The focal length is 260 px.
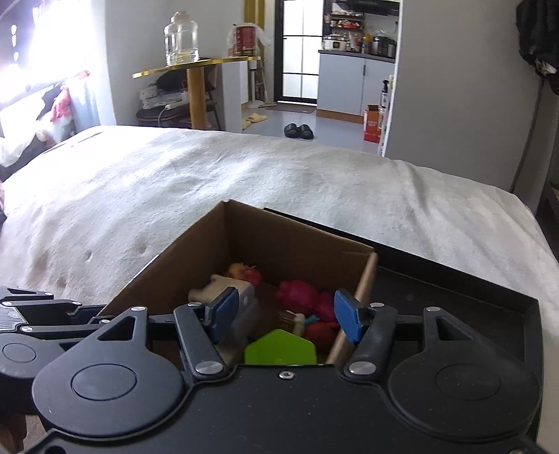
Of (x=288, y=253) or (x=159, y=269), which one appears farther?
(x=288, y=253)

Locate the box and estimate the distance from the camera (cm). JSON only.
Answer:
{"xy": [289, 240], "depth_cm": 22.2}

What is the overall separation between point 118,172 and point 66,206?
0.165m

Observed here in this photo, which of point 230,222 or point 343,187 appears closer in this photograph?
point 230,222

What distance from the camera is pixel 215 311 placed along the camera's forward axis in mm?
97

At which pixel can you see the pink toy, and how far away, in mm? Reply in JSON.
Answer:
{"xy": [297, 293], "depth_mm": 220}

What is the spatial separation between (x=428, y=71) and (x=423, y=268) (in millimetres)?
1296

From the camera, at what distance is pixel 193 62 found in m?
0.694

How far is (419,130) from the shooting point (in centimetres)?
123.7

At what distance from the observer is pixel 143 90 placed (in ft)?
4.260

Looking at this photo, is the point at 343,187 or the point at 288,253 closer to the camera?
the point at 288,253

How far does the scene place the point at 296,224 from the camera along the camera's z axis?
0.213m

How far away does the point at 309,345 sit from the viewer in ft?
0.549

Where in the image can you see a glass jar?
(182, 38)

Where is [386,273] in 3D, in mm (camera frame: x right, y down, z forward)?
(119, 53, 290)

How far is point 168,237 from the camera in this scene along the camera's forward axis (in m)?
0.338

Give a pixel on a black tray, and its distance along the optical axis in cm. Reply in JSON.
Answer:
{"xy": [454, 300], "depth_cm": 25.2}

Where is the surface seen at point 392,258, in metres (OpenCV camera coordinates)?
(0.124, 0.035, 0.284)

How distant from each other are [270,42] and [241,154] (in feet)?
9.343

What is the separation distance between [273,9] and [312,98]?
128.3 centimetres

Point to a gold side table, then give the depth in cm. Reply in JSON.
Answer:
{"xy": [196, 66], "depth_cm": 72.7}

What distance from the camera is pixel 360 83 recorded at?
217.5cm
